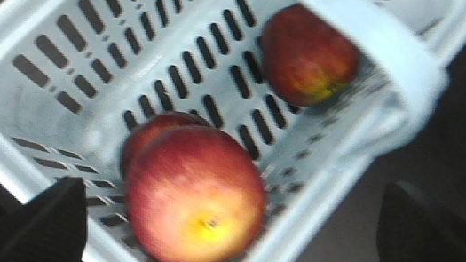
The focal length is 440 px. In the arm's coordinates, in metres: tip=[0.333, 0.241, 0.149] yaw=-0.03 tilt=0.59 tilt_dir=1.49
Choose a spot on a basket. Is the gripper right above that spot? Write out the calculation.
Basket: pixel (7, 66)
Spot straight below the gripper: (228, 204)
Offset right in the image ≈ -0.116 m
Offset up in the image ≈ 0.069 m
Image right, in the arm's axes = (cos(yaw), sin(yaw)) = (cos(-0.03), sin(-0.03)) = (1.000, -0.030)
Image up, in the arm's axes = (-sin(yaw), cos(yaw)) = (0.030, 1.000)
Move = offset right × image right + offset up × image up = -0.116 × (1.000, -0.030) + 0.069 × (0.030, 1.000) = (-0.114, 0.072) m
New position = tip + move = (0.333, 0.241) + (-0.114, 0.072) = (0.219, 0.313) m
Distance to move = √((-0.114)² + 0.072²) = 0.135 m
Lined up (within 0.02 m)? 0.135 ≥ 0.02, so no
